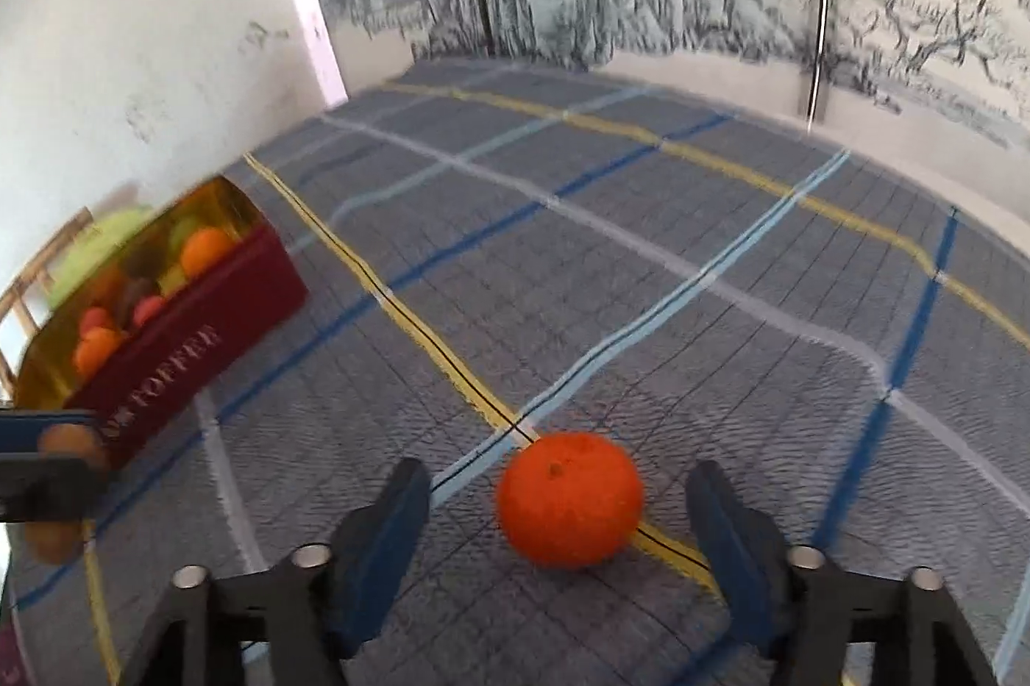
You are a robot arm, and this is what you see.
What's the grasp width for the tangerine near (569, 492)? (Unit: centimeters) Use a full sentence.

The breadth of the tangerine near (569, 492) is about 3.7 cm.

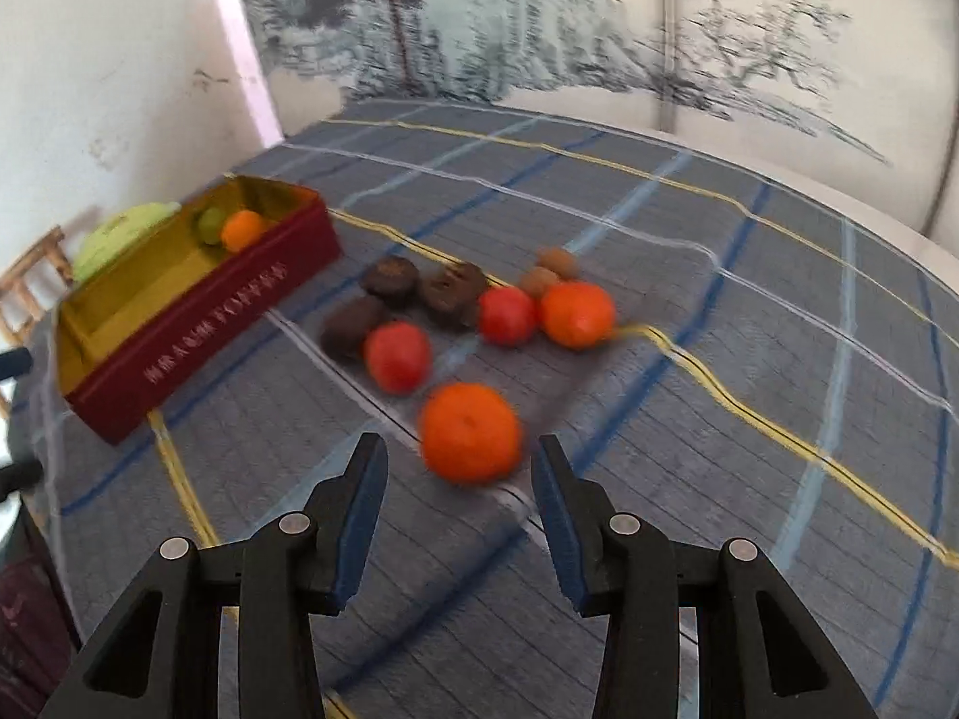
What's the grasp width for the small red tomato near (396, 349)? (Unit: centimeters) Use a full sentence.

The breadth of the small red tomato near (396, 349) is about 3.3 cm.

